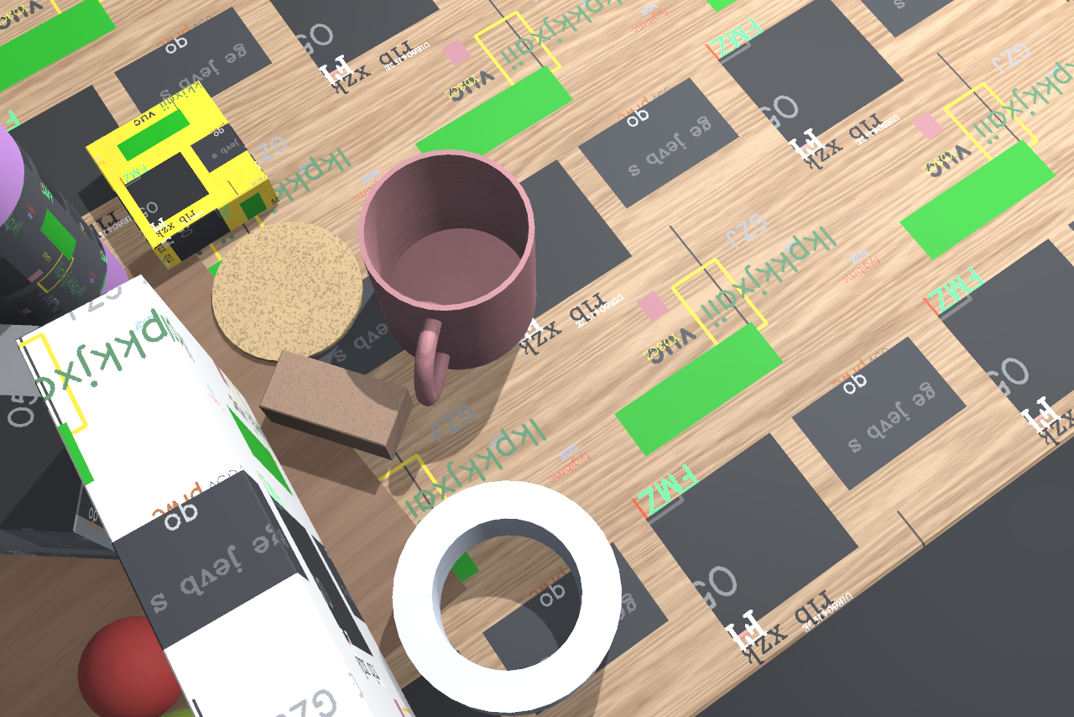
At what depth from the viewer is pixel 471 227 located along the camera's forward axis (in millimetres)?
704

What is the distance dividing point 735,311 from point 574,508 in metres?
0.168

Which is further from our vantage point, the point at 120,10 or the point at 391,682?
the point at 120,10

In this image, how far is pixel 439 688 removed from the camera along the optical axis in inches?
22.66

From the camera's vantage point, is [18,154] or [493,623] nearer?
[18,154]

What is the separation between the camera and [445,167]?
0.634 metres

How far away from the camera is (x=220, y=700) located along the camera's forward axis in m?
0.445

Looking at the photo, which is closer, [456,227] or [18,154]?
[18,154]

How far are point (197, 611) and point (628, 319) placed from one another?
1.062 ft

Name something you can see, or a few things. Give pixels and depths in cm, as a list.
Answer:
- box (336, 404): 64.0 cm
- mug (450, 257): 70.0 cm

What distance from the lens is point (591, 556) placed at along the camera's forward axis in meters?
0.596

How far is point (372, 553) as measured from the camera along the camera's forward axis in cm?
64.6

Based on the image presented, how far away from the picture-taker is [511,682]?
576mm

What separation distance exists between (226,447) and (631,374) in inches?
10.77

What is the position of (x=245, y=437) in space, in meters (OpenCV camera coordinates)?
(-0.138, 0.037, 0.553)

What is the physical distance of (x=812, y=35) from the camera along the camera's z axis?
29.64 inches

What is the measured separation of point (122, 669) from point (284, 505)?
119 millimetres

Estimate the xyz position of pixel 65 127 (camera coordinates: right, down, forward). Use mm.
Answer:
(-297, -145, 736)
